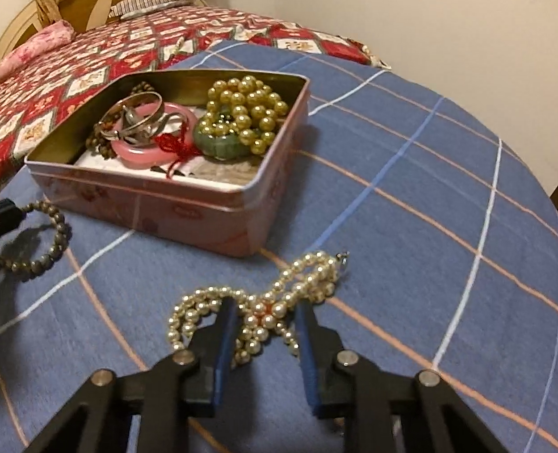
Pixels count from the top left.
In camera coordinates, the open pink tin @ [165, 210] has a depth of 13.2 centimeters.
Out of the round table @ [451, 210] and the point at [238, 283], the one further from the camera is the round table @ [451, 210].
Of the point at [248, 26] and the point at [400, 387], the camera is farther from the point at [248, 26].
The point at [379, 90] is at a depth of 28.8 centimeters.
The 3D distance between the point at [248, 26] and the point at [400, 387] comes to 66.4 centimeters.
